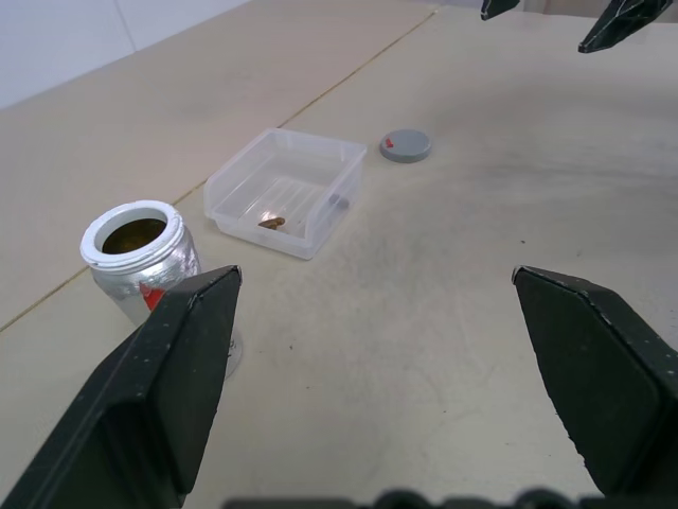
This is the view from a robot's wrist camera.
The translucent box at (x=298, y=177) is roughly 0.114 m across.
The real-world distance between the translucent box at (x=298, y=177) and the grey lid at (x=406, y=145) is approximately 0.110 m.
